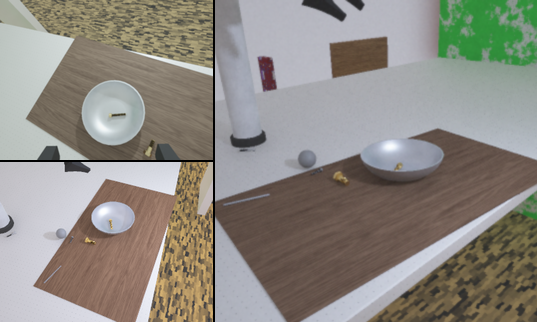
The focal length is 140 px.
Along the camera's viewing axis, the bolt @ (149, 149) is 14 in out.
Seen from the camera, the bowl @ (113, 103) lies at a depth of 16 in.
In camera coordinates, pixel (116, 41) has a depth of 61 in.
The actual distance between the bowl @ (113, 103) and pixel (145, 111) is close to 4 in.
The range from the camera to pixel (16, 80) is 21 in.
